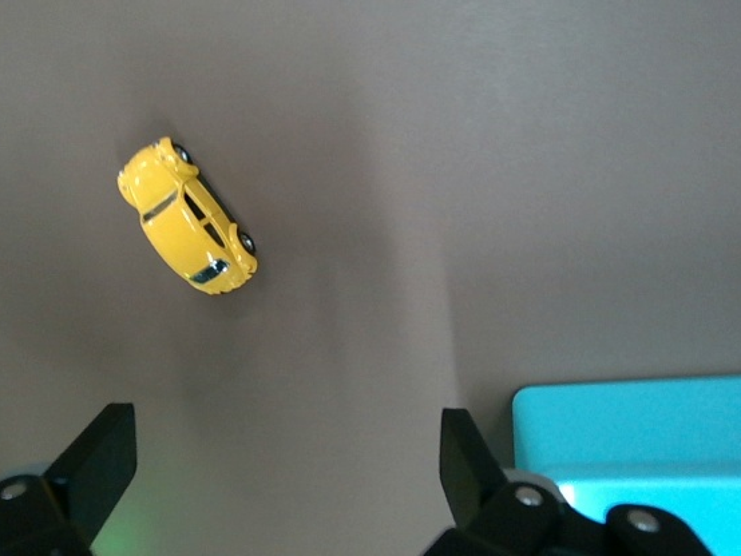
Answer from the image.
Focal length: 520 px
(1) Suppose the teal bin located at x=660, y=443 and a cup placed at the exact middle of the image trade positions. Which way does the teal bin located at x=660, y=443 travel, right or left?
Solution: Left.
(2) Suppose the image is mirrored so that its left and right trade places. Is the yellow beetle car then on the left or right side?
Solution: Right.
